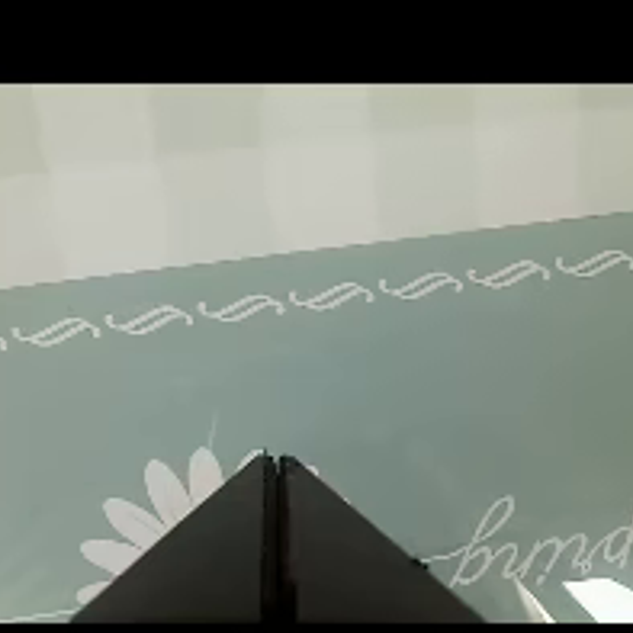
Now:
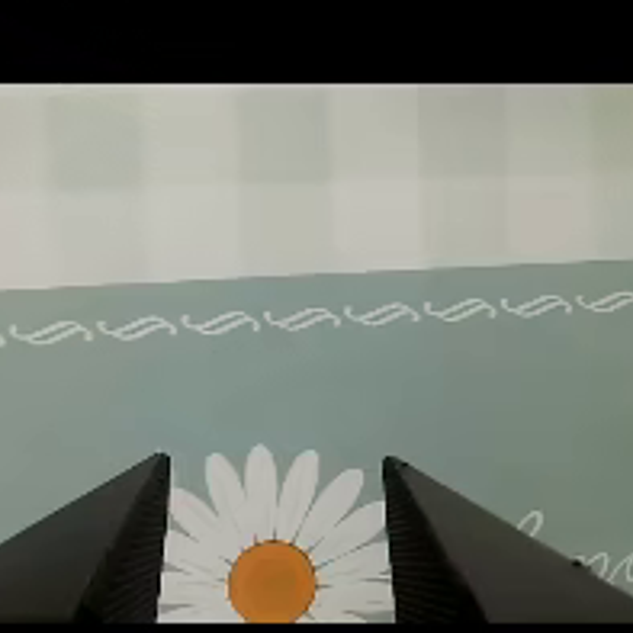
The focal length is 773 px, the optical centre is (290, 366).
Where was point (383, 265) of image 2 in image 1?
[330, 240]
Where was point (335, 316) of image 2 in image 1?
[279, 302]
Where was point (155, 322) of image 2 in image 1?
[75, 323]
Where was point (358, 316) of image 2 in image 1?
[304, 300]
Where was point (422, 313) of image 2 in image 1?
[377, 292]
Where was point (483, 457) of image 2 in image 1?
[450, 445]
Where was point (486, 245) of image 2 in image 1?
[449, 210]
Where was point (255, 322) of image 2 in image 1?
[187, 317]
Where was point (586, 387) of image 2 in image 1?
[565, 362]
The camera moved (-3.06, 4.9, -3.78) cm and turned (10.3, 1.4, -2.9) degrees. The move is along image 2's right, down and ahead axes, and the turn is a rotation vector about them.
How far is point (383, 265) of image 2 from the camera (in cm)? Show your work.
Match in image 1: (330, 240)
Lens distortion: small
Without the rotation = (330, 240) rotated by (-10.3, -1.4, 2.9) degrees = (313, 382)
Parallax in y = 382 - 265 = 117 px
Pixels from centre = 382 - 366 = 16 px
Depth = (focal length * move down - pixels from centre * move ahead) / parallax = (773 * 4.9 - 16 * (-3.78)) / 117 = (3787.7 - (-60.48)) / 117 = 3848.18 / 117 = 32.9 cm
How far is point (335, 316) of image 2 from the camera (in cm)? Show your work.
Match in image 1: (279, 302)
Lens distortion: small
Without the rotation = (279, 302) rotated by (-10.3, -1.4, 2.9) degrees = (260, 440)
Parallax in y = 440 - 316 = 124 px
Pixels from centre = 440 - 366 = 74 px
Depth = (focal length * move down - pixels from centre * move ahead) / parallax = (773 * 4.9 - 74 * (-3.78)) / 124 = (3787.7 - (-279.72)) / 124 = 4067.42 / 124 = 32.8 cm
